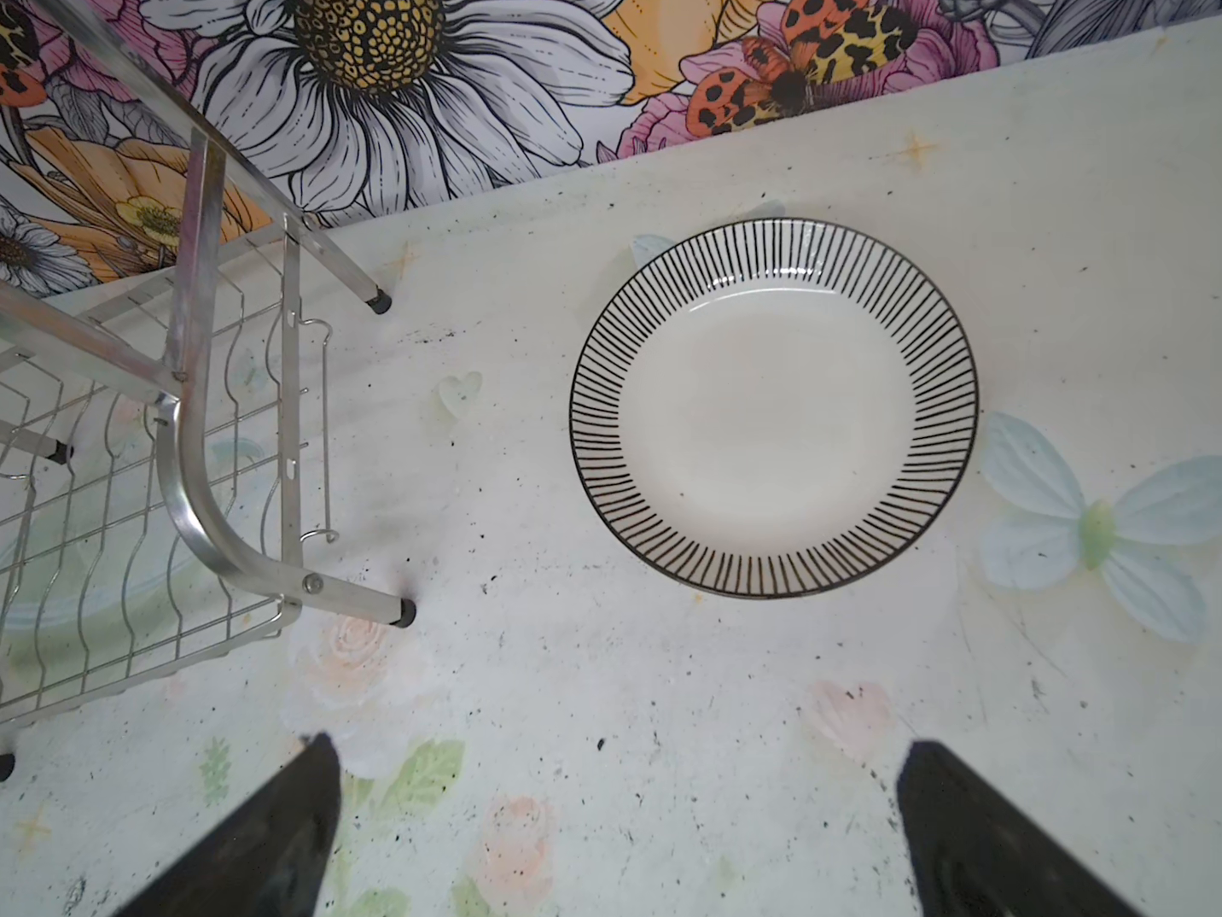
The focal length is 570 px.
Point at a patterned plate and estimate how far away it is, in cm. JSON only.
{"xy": [776, 394], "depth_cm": 33.2}
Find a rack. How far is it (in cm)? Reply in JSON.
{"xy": [70, 615], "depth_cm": 42.2}
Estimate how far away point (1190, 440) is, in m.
0.271
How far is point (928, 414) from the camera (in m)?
0.284
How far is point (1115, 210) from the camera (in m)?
0.320
